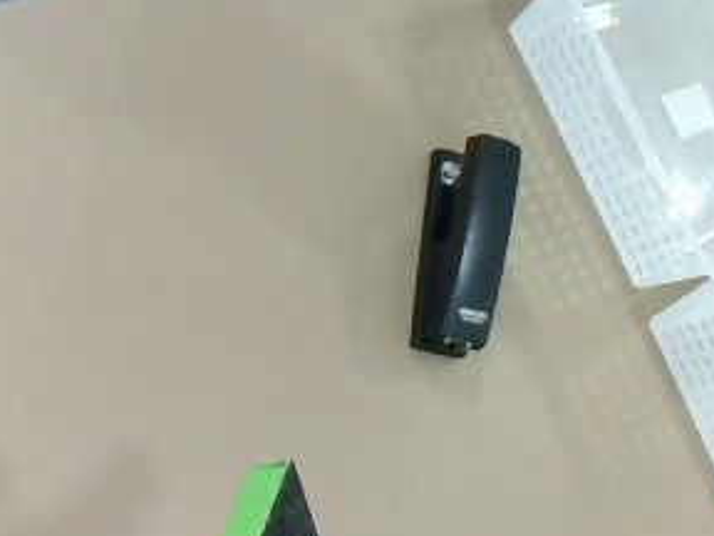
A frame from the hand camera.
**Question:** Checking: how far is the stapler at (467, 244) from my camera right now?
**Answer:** approximately 461 mm

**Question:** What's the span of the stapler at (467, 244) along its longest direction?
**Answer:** approximately 116 mm

